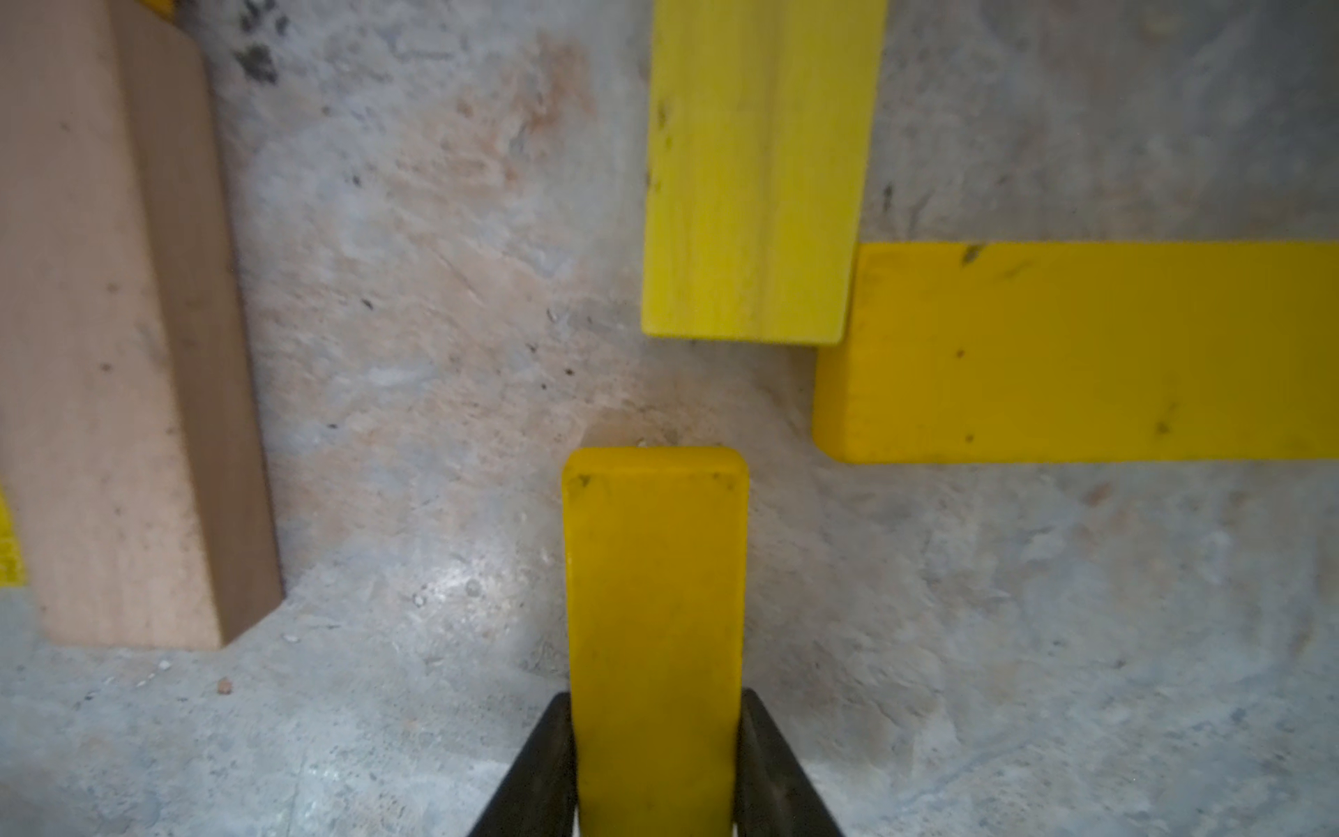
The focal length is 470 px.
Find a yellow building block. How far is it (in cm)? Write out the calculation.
Location: (764, 71)
Opposite edges: (647, 162), (864, 172)
Span in pixels = sqrt((864 - 647)**2 + (172 - 162)**2) = 217 px
True span ~ 3.0 cm
Distance = focal length * true span / span in pixels = 470 * 3.0 / 217 = 6.5 cm
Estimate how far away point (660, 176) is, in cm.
6.4
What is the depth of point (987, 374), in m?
0.070
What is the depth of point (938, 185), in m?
0.078
